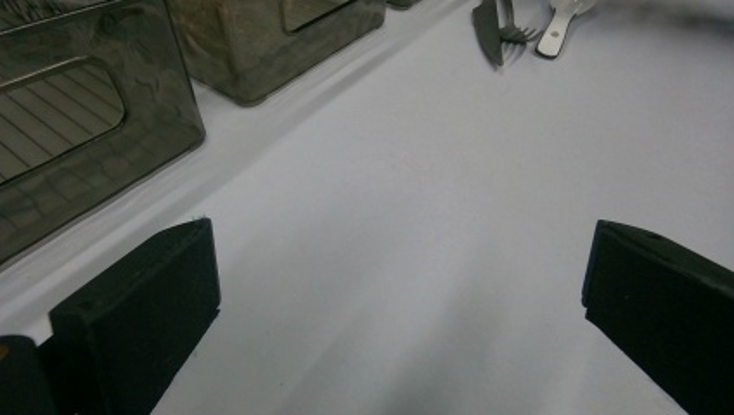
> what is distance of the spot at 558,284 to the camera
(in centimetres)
16.4 cm
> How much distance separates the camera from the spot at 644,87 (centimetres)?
26.8 cm
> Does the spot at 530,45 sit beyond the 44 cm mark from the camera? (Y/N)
N
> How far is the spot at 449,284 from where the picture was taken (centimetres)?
16.1 cm
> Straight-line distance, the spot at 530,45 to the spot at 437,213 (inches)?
7.7 in
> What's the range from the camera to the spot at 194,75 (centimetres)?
23.1 cm
